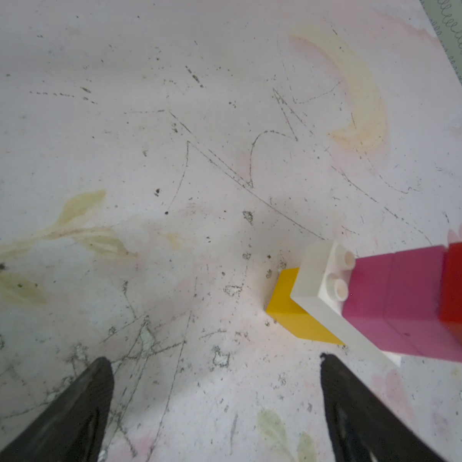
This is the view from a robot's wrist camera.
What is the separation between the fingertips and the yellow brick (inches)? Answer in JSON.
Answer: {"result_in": 2.9}
